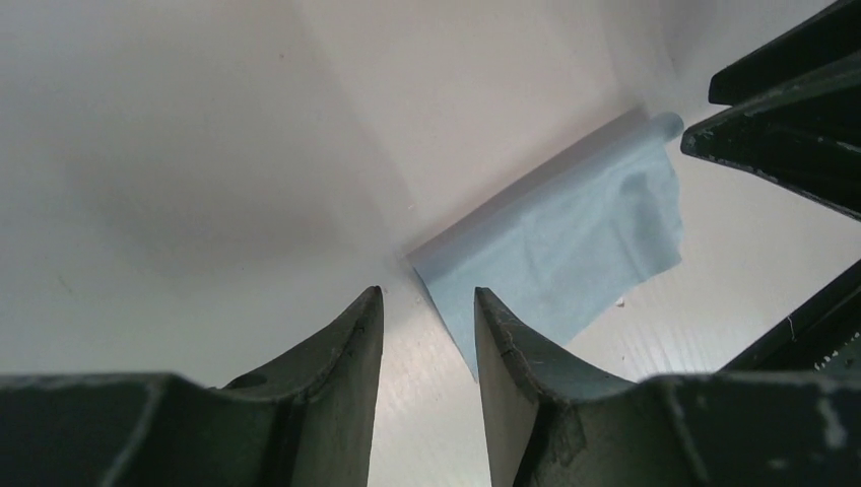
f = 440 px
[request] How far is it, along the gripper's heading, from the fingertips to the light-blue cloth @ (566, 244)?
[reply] About 1.9 inches, forward only.
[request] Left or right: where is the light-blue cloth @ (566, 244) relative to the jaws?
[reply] Pretty sure it's right.
